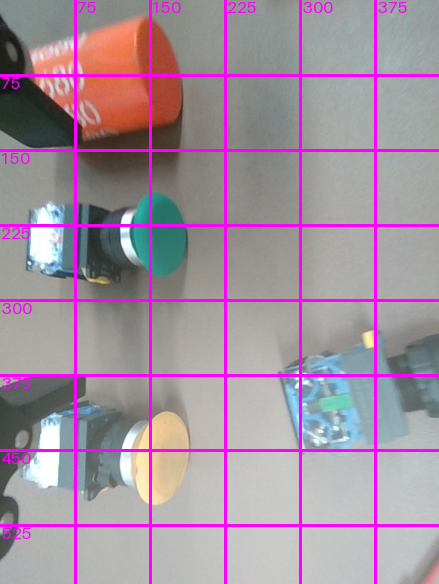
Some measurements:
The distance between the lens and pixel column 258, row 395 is 18.0 centimeters.
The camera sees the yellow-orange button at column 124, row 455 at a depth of 16.8 centimeters.
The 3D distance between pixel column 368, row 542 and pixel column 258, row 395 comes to 7.3 centimeters.
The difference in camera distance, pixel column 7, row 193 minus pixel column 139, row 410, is 4.5 centimeters.
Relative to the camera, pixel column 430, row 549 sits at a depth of 15.1 centimeters.
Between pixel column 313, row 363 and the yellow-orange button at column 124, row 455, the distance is 9.0 centimeters.
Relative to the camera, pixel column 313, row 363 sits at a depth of 14.8 centimeters.
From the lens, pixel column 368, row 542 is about 15.9 centimeters away.
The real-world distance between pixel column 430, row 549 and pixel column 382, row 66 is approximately 20.3 centimeters.
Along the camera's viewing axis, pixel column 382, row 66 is 17.1 centimeters out.
